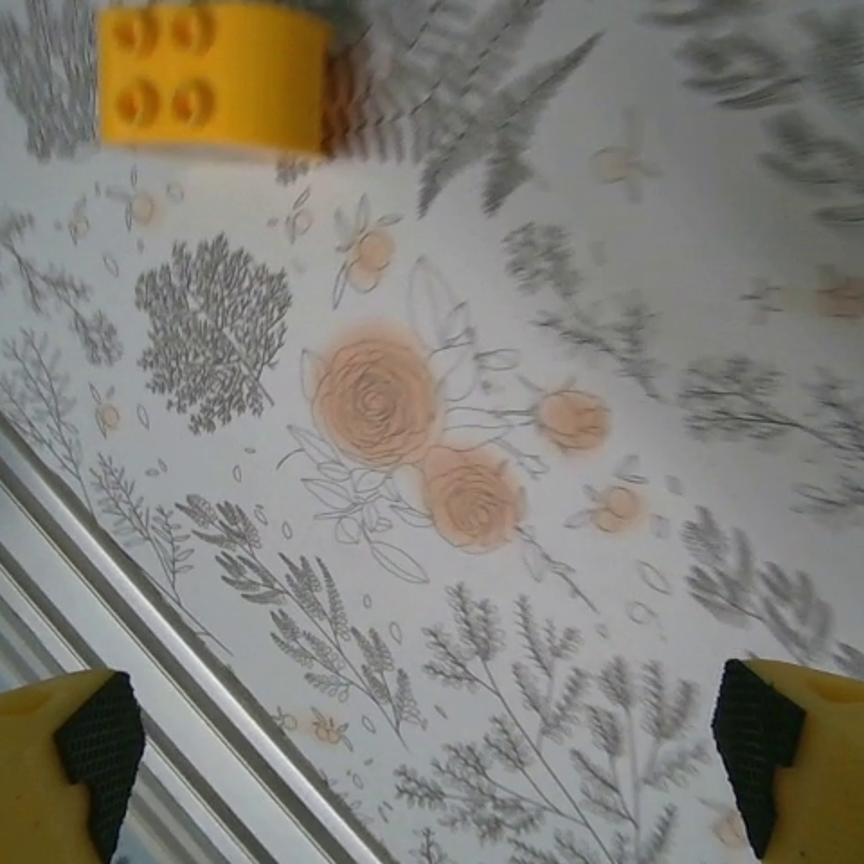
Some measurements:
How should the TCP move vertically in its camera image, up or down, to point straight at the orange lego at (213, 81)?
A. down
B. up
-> B
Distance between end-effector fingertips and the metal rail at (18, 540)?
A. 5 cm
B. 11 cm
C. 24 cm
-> C
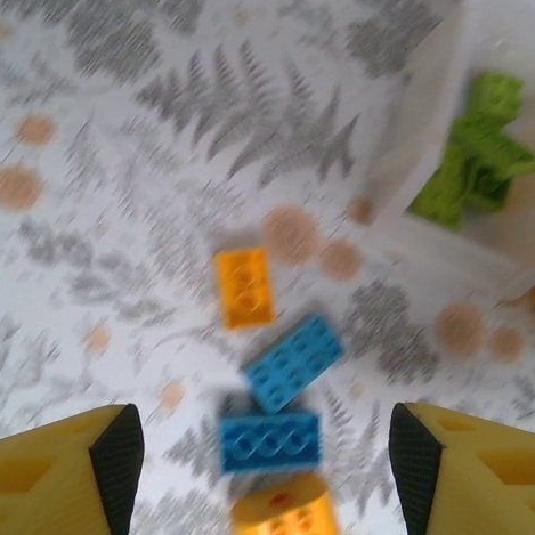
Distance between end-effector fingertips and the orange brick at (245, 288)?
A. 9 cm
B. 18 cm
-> B
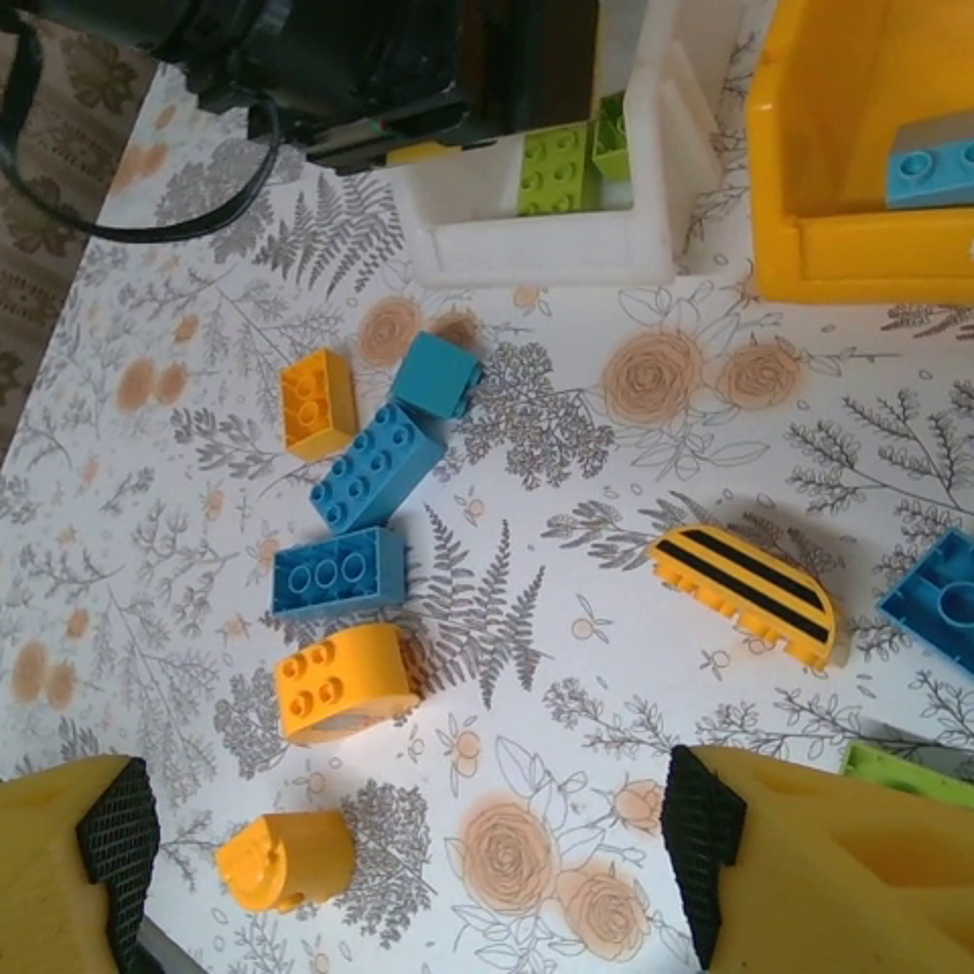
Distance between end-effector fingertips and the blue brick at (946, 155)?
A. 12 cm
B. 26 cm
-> B
